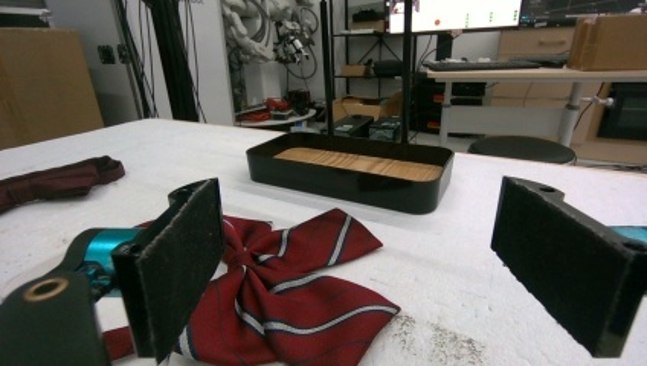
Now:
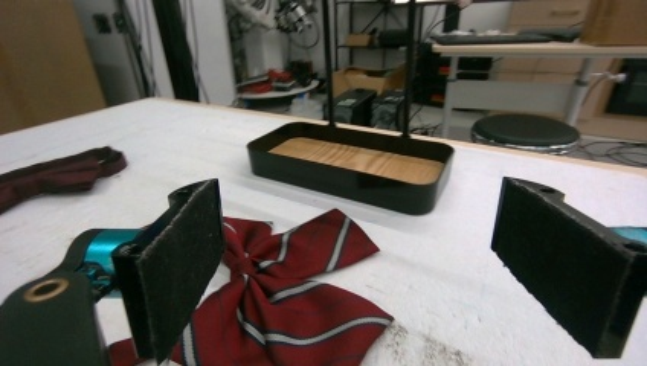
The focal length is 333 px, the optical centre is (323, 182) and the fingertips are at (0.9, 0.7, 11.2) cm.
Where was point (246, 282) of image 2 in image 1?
[244, 273]
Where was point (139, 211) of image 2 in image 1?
[136, 214]
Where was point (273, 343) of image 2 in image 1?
[273, 331]
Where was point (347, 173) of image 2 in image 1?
[348, 175]
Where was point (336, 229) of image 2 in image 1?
[337, 226]
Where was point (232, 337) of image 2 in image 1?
[229, 327]
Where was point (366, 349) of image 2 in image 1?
[373, 338]
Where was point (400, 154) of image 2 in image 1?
[400, 160]
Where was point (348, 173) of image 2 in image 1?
[350, 174]
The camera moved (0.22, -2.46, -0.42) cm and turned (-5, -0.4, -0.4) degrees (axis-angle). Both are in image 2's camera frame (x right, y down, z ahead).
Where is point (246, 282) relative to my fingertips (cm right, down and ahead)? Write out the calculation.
Same point in image 1: (244, 273)
Lens distortion: small
With the camera's turn undone = (244, 273) rotated by (5, 0.4, 0.4) degrees = (247, 242)
Shift in y = 242 − 282 = -40 px
Pixels from centre = 242 − 182 = 60 px
Depth = (focal length × move down − pixels from centre × move ahead) / shift = (333 × (-2.46) − 60 × (-0.42)) / (-40) = (-819.18 − (-25.2)) / (-40) = -793.98 / (-40) = 19.8 cm
Right of the camera = (x − centre x) × depth / focal length = (246 − 323) × 19.8 / 333 = -4.6 cm
Down from the camera = (y − centre y) × depth / focal length = (282 − 182) × 19.8 / 333 = 5.9 cm
From the fingertips = (right, down, depth) − fingertips = (-4.6, 5.9, 19.8) − (0.9, 0.7, 11.2) = (-5.5, 5.2, 8.6) cm
Is that point where the fingertips would close? no
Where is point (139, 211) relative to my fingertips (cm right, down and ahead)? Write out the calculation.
Same point in image 1: (136, 214)
Lens distortion: small
With the camera's turn undone = (136, 214) rotated by (5, 0.4, 0.4) degrees = (140, 183)
Shift in y = 183 − 211 = -28 px
Pixels from centre = 183 − 182 = 1 px
Depth = (focal length × move down − pixels from centre × move ahead) / shift = (333 × (-2.46) − 1 × (-0.42)) / (-28) = (-819.18 − (-0.42)) / (-28) = -818.76 / (-28) = 29.2 cm
Right of the camera = (x − centre x) × depth / focal length = (139 − 323) × 29.2 / 333 = -16.1 cm
Down from the camera = (y − centre y) × depth / focal length = (211 − 182) × 29.2 / 333 = 2.5 cm
From the fingertips = (right, down, depth) − fingertips = (-16.1, 2.5, 29.2) − (0.9, 0.7, 11.2) = (-17.0, 1.8, 18.0) cm
Is that point where the fingertips would close? no
